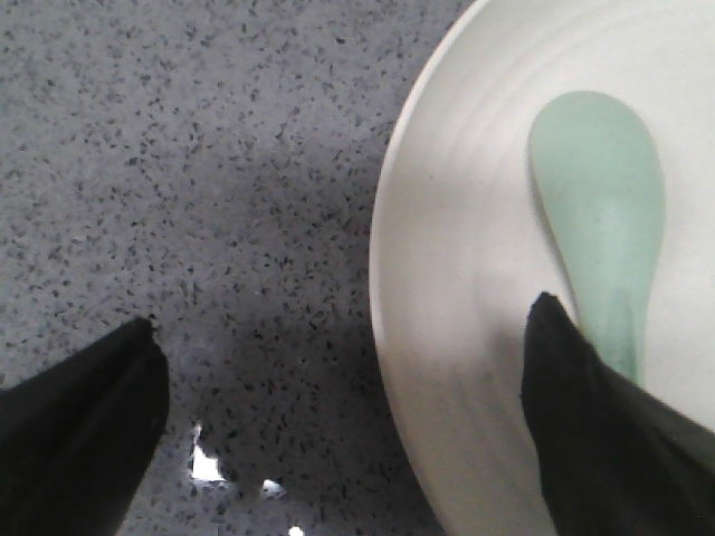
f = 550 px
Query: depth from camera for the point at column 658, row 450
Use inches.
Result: Maybe 2.7 inches.
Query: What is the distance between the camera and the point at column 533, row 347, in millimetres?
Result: I'd say 106 millimetres.
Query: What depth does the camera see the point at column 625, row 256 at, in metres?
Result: 0.165 metres or so.
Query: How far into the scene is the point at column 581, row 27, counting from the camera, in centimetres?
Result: Its depth is about 17.5 centimetres.
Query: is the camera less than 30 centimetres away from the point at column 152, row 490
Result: Yes.
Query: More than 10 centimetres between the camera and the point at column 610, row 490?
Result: No.
